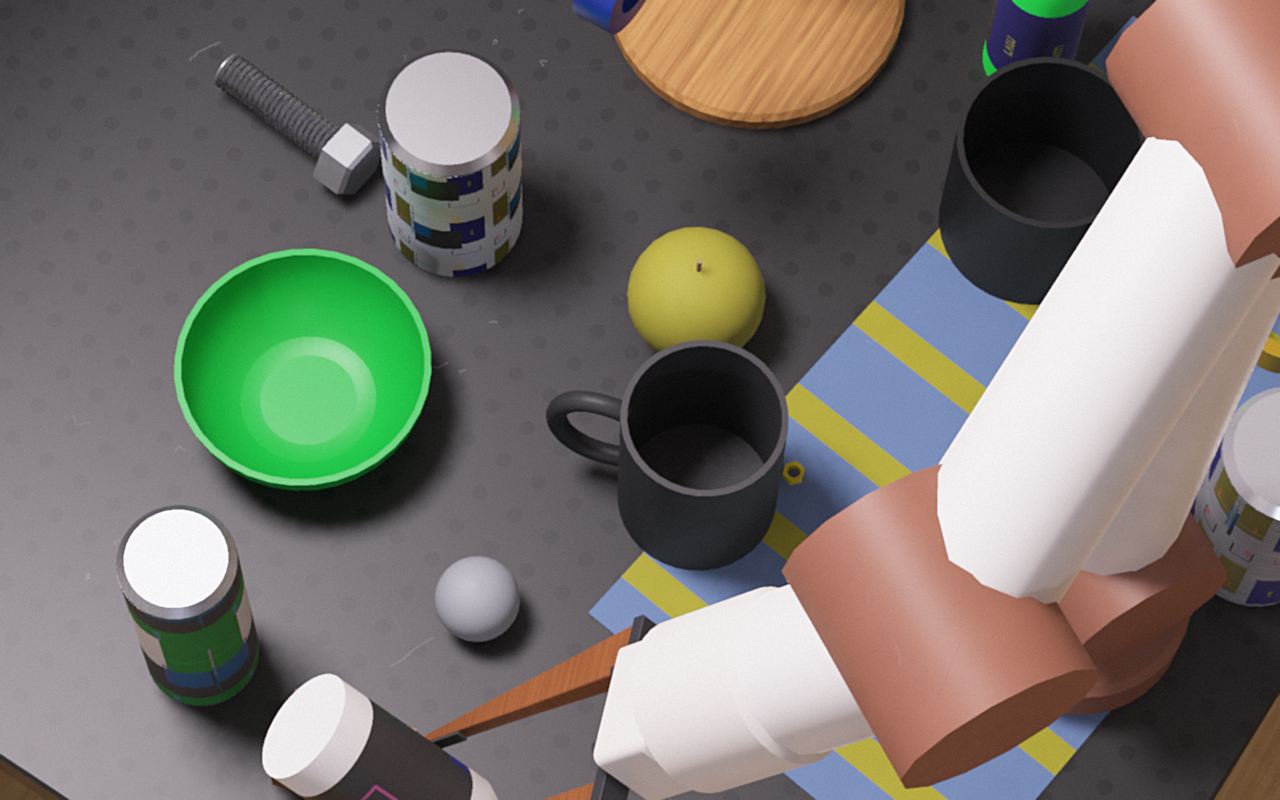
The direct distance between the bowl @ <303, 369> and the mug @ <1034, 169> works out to 0.38 meters.
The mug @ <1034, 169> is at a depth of 1.83 meters.
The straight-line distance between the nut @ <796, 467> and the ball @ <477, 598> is 0.17 meters.
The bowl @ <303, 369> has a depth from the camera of 1.78 meters.
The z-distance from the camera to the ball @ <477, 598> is 1.70 meters.
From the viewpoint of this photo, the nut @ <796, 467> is 1.77 meters away.
